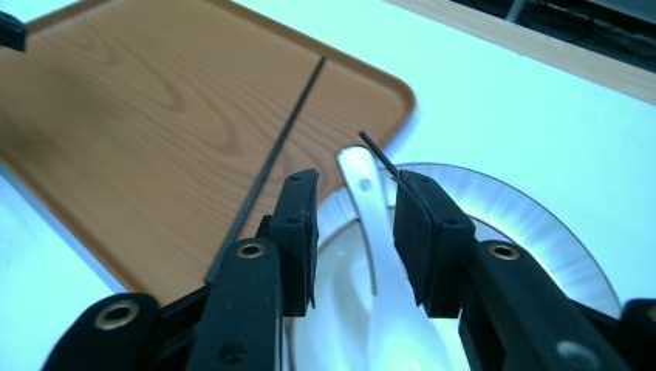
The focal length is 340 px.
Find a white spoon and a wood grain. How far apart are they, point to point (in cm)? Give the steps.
White spoon: at (406, 345), depth ≈ 16.1 cm
Wood grain: at (150, 88), depth ≈ 30.7 cm
Gap in the image plane ≈ 26.0 cm
Depth gap = 30.7 − 16.1 = 14.6 cm
Distance = √(gap in the image plane² + depth gap²) = √(26.0² + 14.6²) = 29.8 cm
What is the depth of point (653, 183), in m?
0.263
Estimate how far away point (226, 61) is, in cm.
33.0
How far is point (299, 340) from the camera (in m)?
0.179
